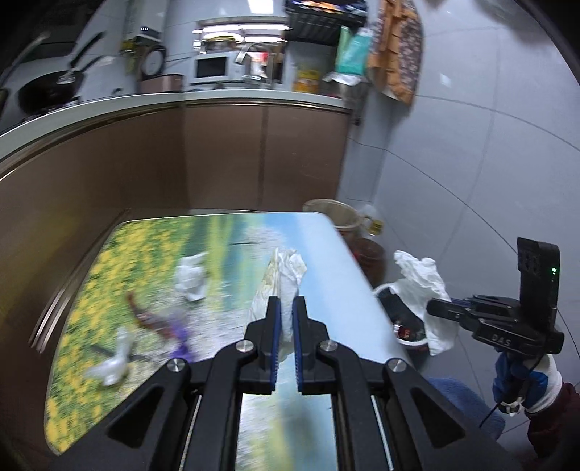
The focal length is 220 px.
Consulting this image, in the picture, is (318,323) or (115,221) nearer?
(318,323)

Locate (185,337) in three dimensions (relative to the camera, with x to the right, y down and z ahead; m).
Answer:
(-0.145, 0.133, 0.274)

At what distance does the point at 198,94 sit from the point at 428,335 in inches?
50.23

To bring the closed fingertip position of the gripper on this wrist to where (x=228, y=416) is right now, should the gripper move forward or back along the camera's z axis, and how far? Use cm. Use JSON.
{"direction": "back", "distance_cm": 8.5}

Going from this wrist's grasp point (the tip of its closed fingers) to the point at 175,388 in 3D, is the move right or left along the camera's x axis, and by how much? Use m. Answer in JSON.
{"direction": "left", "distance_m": 0.035}

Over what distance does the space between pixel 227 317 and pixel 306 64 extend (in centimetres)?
168.9

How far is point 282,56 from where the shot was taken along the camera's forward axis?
1192 mm

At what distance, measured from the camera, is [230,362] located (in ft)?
0.224

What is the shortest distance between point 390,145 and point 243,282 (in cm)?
93.7

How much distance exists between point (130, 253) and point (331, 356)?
498 millimetres

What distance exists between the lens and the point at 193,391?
0.060 meters

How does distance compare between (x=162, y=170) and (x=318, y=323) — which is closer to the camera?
(x=318, y=323)

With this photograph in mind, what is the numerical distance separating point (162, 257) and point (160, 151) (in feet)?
2.167

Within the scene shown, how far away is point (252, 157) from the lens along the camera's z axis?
1.142 m

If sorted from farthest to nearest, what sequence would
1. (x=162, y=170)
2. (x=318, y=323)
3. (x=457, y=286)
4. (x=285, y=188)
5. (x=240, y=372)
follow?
(x=285, y=188) → (x=162, y=170) → (x=457, y=286) → (x=318, y=323) → (x=240, y=372)

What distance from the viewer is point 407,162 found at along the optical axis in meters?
0.781

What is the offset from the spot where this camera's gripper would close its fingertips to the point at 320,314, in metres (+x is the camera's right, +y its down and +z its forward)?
(0.056, 0.079, 0.215)

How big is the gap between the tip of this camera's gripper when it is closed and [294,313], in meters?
0.022

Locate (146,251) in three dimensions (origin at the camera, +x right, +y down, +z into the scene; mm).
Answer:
(-308, 16, 420)

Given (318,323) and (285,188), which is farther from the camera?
(285,188)

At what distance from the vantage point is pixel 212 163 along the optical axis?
1143mm

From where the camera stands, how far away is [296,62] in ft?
3.959

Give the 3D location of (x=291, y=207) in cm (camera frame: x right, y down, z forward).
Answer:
(2.7, -22.2, 134.3)

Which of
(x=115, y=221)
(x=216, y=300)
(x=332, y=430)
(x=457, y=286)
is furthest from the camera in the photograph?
(x=115, y=221)

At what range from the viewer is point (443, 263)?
1.894 feet

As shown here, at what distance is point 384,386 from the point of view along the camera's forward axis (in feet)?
0.198

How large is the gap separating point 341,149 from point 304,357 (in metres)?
1.232
